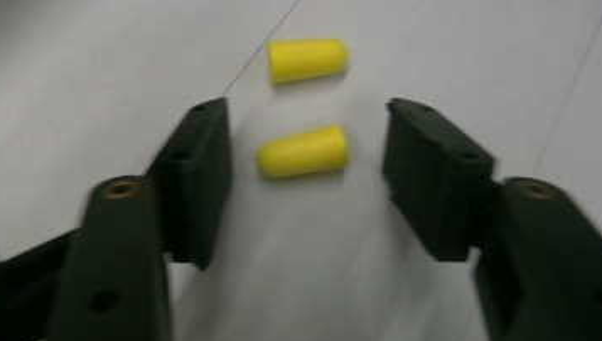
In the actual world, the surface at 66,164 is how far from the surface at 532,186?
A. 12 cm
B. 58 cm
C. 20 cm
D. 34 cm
A

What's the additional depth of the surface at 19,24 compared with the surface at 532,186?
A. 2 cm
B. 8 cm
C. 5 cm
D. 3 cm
C

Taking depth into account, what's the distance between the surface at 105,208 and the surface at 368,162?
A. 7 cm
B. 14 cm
A

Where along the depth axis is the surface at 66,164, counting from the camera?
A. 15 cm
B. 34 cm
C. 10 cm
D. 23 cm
C

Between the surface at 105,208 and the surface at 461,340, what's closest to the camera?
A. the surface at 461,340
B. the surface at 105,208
B

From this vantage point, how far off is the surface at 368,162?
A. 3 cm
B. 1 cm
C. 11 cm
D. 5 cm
C

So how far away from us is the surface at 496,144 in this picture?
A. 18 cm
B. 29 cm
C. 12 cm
C

